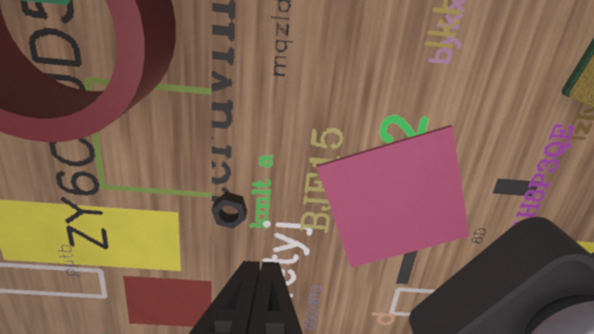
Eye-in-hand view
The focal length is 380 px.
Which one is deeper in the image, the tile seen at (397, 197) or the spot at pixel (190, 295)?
spot at pixel (190, 295)

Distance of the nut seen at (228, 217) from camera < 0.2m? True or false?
False

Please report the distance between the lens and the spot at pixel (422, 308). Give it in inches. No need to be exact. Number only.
11

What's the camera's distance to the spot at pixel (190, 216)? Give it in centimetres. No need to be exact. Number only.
25

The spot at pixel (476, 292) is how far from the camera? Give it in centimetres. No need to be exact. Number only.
25

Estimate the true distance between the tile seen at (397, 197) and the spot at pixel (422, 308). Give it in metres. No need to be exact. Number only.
0.10

